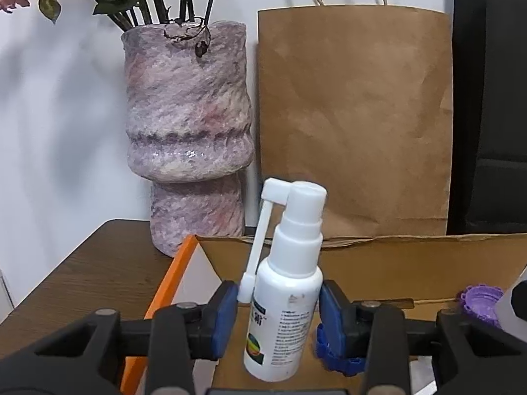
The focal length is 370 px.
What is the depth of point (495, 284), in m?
0.307
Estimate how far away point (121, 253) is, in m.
0.396
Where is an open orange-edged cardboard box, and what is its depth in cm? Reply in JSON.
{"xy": [178, 278], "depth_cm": 23.8}
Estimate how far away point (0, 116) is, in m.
0.476
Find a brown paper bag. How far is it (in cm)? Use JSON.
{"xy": [353, 114], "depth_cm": 35.6}
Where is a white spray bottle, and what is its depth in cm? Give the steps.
Location: (285, 303)
Edges: (255, 278), (321, 286)
Span in pixels = sqrt((321 - 255)**2 + (286 - 278)**2) = 66 px
Actual span ~ 2.6 cm
Depth = focal length * actual span / span in pixels = 370 * 2.6 / 66 = 14.6 cm
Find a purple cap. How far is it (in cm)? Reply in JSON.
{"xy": [479, 300], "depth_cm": 27.6}
